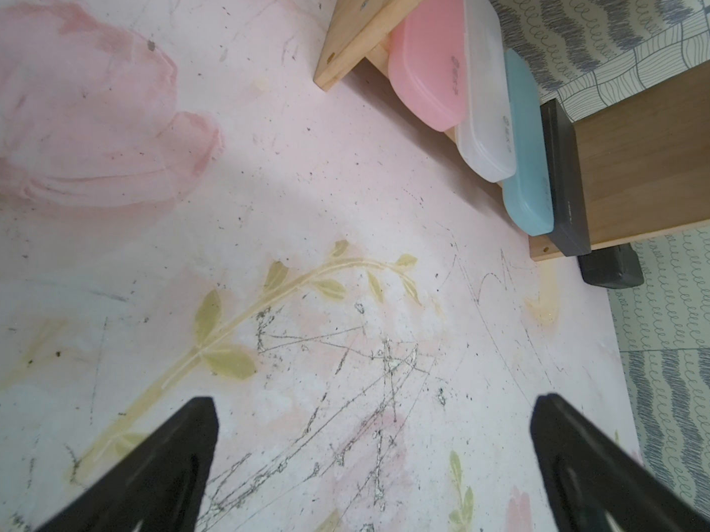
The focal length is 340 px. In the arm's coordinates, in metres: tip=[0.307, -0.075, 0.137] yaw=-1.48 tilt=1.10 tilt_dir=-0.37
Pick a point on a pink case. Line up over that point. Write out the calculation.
Pink case: at (426, 58)
Spot straight below the gripper: (223, 408)
Error right in the image: about 0.072 m
Error up in the image: about 0.216 m
Image right, in the arm's axes = (cos(yaw), sin(yaw)) = (cos(-1.48), sin(-1.48)) = (0.091, -0.996)
Image up, in the arm's axes = (-sin(yaw), cos(yaw)) = (0.996, 0.091)
Move = error right * image right + error up * image up = 0.072 * (0.091, -0.996) + 0.216 * (0.996, 0.091) = (0.222, -0.052) m
New position = tip + move = (0.307, -0.075) + (0.222, -0.052) = (0.529, -0.127) m
Length of the move = sqrt(0.222^2 + (-0.052)^2) = 0.228 m
Lined up already (within 0.02 m)? 0.228 >= 0.02, so no
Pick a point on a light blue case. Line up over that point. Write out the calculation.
Light blue case: at (529, 208)
Spot straight below the gripper: (223, 408)
Error right in the image: about 0.222 m
Error up in the image: about 0.156 m
Image right, in the arm's axes = (cos(yaw), sin(yaw)) = (cos(-1.48), sin(-1.48)) = (0.091, -0.996)
Image up, in the arm's axes = (-sin(yaw), cos(yaw)) = (0.996, 0.091)
Move = error right * image right + error up * image up = 0.222 * (0.091, -0.996) + 0.156 * (0.996, 0.091) = (0.176, -0.207) m
New position = tip + move = (0.307, -0.075) + (0.176, -0.207) = (0.483, -0.282) m
Length of the move = sqrt(0.176^2 + (-0.207)^2) = 0.272 m
Lined up already (within 0.02 m)? 0.272 >= 0.02, so no
